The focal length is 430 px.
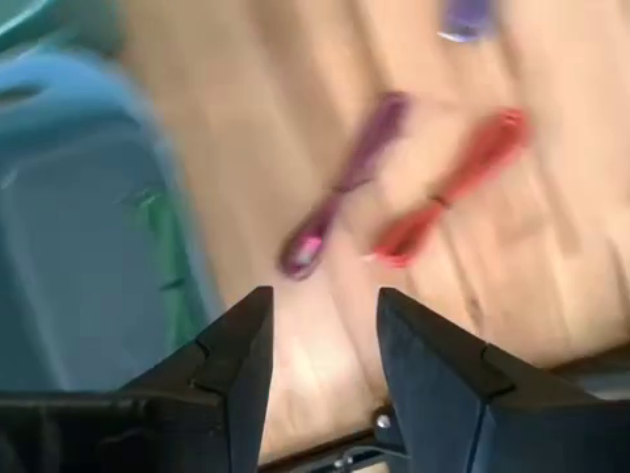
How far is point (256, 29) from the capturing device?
33.3cm

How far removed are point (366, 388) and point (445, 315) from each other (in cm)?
9.0

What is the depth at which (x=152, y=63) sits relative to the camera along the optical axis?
0.333 metres

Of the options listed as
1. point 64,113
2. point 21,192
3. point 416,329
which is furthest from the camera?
point 21,192

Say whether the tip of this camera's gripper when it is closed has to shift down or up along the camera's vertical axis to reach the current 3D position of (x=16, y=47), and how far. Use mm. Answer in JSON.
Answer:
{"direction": "up", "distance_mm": 124}

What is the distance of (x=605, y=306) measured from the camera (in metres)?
0.361

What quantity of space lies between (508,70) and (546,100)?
39mm

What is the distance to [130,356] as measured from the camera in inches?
13.65

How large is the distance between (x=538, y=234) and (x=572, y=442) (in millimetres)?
346

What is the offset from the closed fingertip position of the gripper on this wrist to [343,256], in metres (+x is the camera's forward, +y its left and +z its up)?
(0.241, -0.018, 0.003)

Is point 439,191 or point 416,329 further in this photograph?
point 439,191

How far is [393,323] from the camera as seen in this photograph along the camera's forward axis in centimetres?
9.4

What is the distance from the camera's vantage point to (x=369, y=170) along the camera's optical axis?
0.344 m

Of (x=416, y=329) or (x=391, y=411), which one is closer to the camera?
(x=416, y=329)

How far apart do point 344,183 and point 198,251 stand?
0.131 meters

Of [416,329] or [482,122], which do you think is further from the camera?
[482,122]

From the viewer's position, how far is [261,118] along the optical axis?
1.113 feet

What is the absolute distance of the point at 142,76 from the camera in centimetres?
33.3

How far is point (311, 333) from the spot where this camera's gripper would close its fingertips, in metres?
0.253

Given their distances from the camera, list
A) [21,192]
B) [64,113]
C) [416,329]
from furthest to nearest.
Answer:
[21,192]
[64,113]
[416,329]

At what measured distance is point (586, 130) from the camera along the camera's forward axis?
0.348 metres

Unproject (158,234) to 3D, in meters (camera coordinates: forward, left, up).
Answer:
(0.338, 0.127, 0.002)

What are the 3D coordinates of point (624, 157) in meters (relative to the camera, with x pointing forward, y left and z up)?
(0.351, -0.247, 0.064)

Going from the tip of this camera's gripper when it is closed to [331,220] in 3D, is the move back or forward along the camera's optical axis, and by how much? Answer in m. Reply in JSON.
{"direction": "forward", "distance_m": 0.237}

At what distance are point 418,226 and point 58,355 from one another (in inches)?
12.43

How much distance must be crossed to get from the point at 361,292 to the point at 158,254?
0.170 metres

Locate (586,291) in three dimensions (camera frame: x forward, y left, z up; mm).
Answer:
(359, -223, -45)
